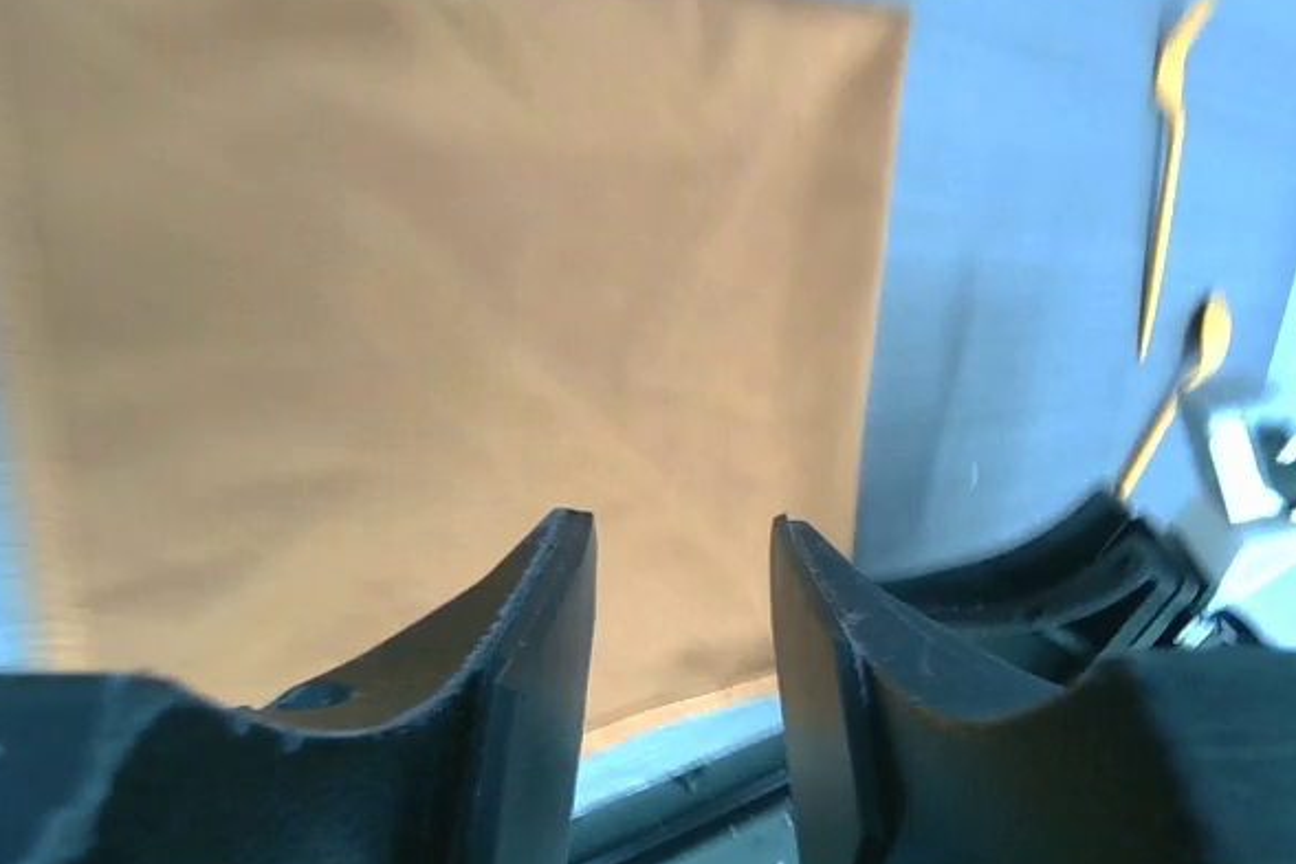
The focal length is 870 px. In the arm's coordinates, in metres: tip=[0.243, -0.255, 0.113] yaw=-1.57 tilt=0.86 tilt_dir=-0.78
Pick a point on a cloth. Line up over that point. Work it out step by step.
Cloth: at (412, 238)
Where the gripper would land: (437, 409)
Offset right in the picture ~ -0.002 m
Offset up in the picture ~ 0.044 m
Picture right, in the arm's axes = (cos(yaw), sin(yaw)) = (cos(-1.57), sin(-1.57)) = (0.001, -1.000)
Picture up, in the arm's axes = (-sin(yaw), cos(yaw)) = (1.000, 0.001)
Move = offset right * picture right + offset up * picture up = -0.002 * (0.001, -1.000) + 0.044 * (1.000, 0.001) = (0.044, 0.002) m
Target = tip + move = (0.243, -0.255) + (0.044, 0.002) = (0.287, -0.253) m
Length of the move = sqrt(0.044**2 + 0.002**2) = 0.044 m
Already lined up (within 0.02 m)? 0.044 >= 0.02, so no
